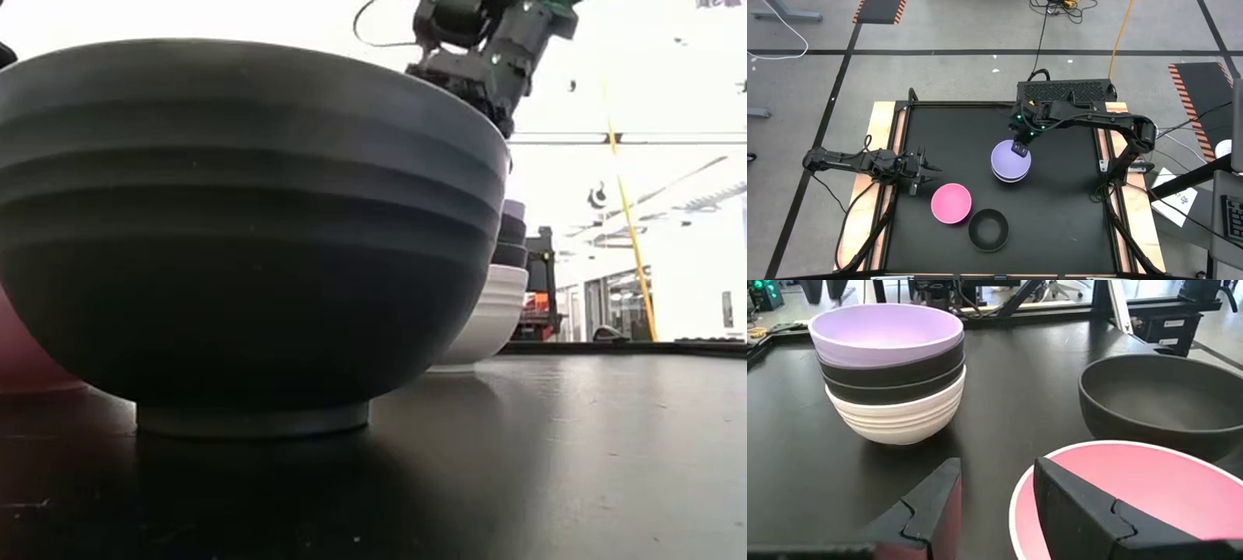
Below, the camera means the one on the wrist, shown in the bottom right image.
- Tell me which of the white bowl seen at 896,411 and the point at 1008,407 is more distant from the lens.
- the point at 1008,407
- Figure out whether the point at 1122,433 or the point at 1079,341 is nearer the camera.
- the point at 1122,433
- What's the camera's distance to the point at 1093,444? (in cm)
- around 24 cm
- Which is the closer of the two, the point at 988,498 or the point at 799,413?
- the point at 988,498
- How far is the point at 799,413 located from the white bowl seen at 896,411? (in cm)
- around 22 cm
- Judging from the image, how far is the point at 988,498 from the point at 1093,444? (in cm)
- around 11 cm
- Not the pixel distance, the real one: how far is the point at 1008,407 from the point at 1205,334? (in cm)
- around 343 cm
